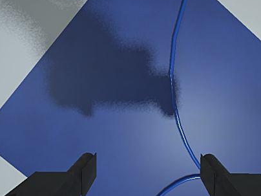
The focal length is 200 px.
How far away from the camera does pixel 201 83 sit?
0.806 ft

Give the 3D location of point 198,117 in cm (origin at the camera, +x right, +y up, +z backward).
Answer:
(9.0, -2.5, -25.1)

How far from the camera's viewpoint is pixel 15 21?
0.863 feet

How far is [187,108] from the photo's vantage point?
251 mm

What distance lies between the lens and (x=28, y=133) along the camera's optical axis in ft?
0.908

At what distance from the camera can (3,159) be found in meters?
0.287

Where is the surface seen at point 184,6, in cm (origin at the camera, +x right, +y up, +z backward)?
(6.7, 11.2, -23.2)

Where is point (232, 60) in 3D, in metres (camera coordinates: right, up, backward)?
(0.131, 0.048, -0.238)

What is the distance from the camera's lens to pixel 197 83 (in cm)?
24.6

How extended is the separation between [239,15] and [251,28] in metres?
0.022

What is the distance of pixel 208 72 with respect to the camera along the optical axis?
24.3 centimetres

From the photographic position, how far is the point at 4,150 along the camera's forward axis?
283mm

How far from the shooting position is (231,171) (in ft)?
0.836
